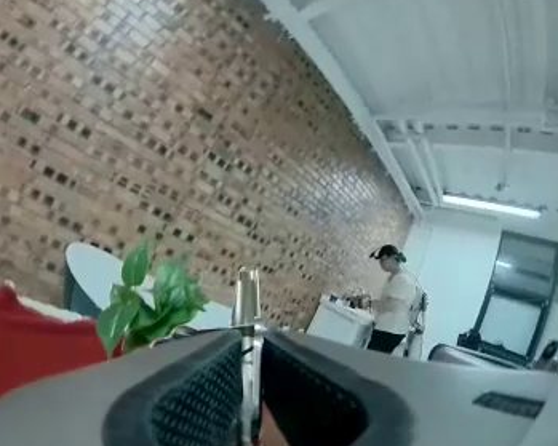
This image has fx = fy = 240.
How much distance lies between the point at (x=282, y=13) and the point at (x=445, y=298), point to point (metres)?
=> 4.33 m
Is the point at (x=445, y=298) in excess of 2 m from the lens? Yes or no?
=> Yes
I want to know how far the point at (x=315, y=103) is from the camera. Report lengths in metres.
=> 1.92 m
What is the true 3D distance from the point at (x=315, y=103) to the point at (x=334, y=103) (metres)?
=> 0.29 m
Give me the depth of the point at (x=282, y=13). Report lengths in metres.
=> 1.49 m
